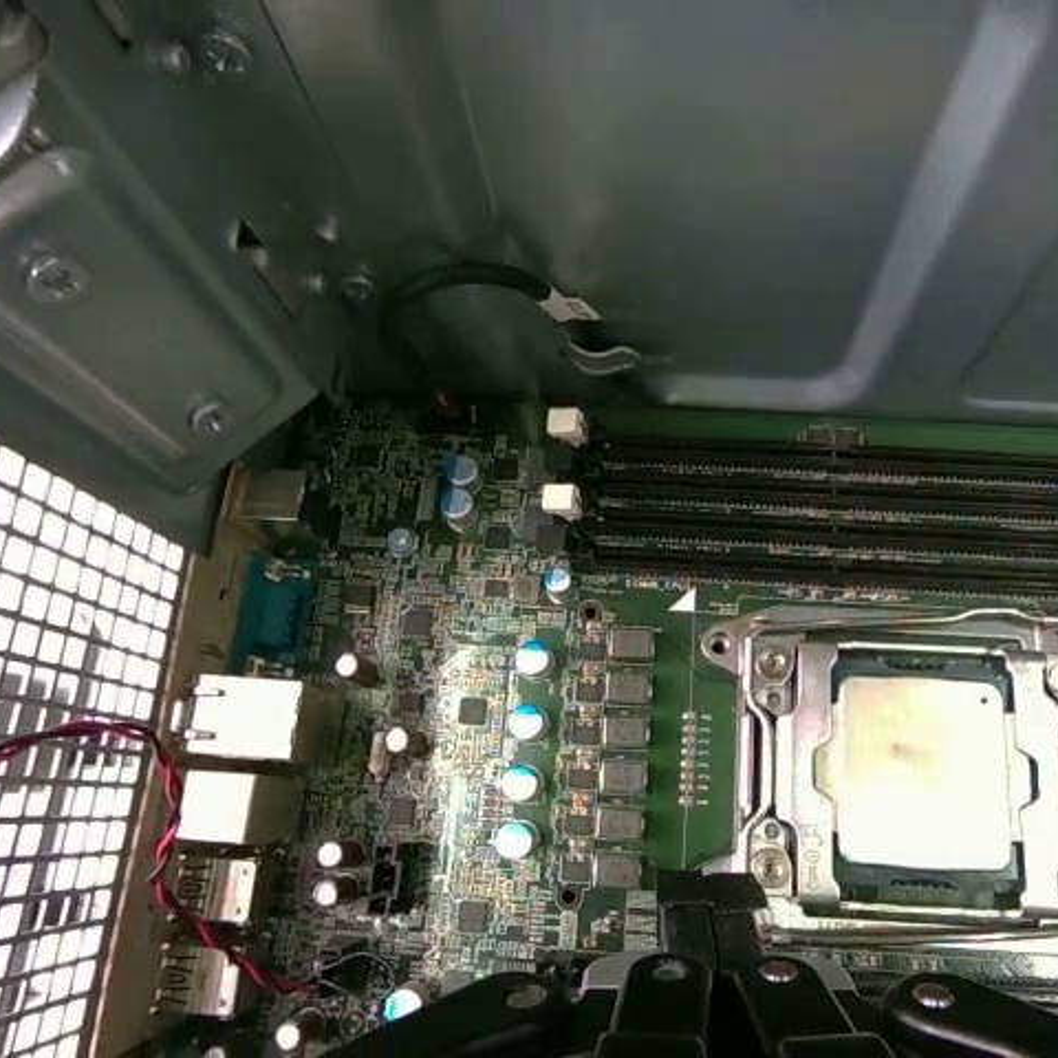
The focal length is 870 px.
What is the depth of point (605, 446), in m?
0.226
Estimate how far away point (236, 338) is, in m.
0.155
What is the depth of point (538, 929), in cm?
19.6
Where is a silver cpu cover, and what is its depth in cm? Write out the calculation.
Position in the image: (918, 776)
Endpoints: (922, 941), (929, 617)
Apparent span = √((929 − 922)² + (941 − 617)²) = 324 px
True span ≈ 7.4 cm
Depth = focal length × true span ÷ apparent span = 870 × 7.4 ÷ 324 = 19.9 cm
